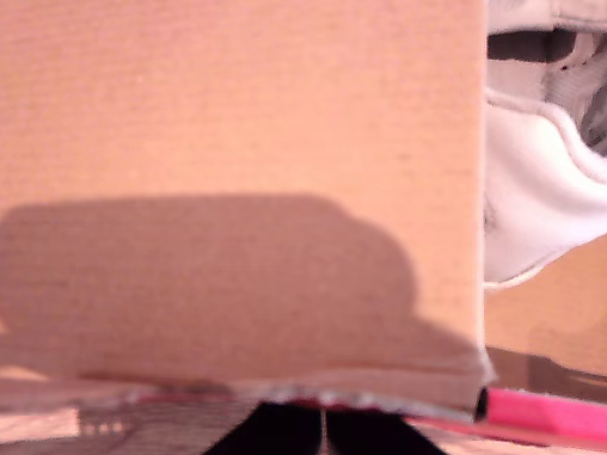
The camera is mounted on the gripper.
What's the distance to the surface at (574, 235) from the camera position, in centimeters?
17.4 cm
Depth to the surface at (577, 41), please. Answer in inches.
8.4 in
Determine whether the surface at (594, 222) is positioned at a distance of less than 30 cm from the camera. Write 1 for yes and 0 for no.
1
